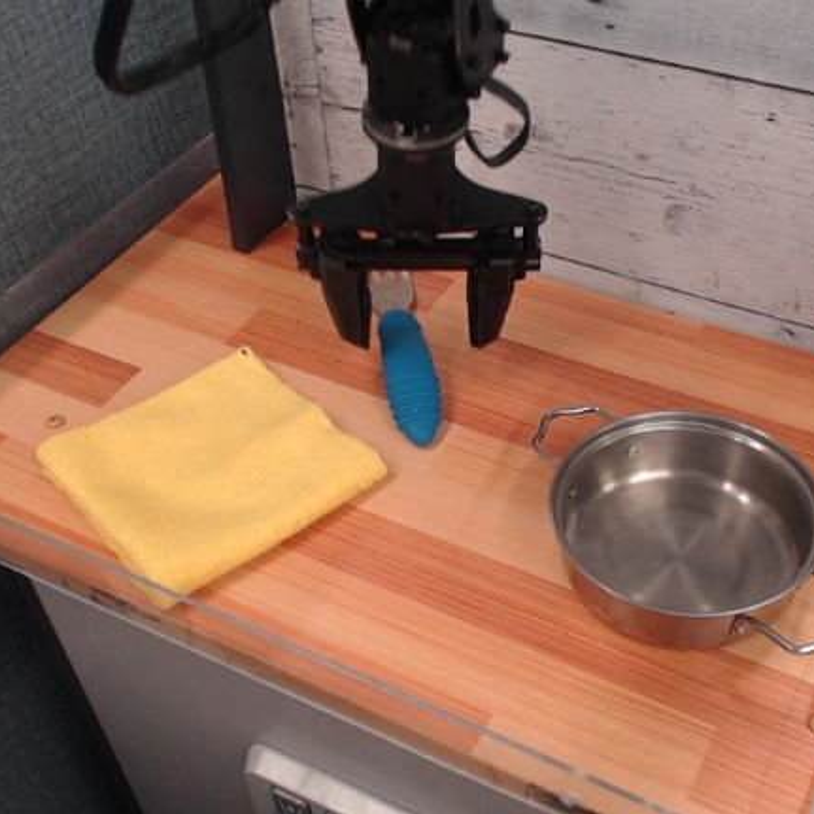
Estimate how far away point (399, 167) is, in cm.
43.0
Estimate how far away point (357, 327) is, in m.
0.49
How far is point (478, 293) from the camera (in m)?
0.48
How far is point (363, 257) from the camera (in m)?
0.47
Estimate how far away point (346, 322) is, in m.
0.49
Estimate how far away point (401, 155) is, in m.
0.43
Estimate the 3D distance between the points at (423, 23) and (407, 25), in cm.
0.6
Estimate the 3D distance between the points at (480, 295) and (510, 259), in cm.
2.2
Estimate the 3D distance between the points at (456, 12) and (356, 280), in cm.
12.6
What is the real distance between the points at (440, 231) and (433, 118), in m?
0.05
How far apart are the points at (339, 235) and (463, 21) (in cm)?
11.4
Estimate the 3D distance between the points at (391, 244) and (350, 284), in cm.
2.4
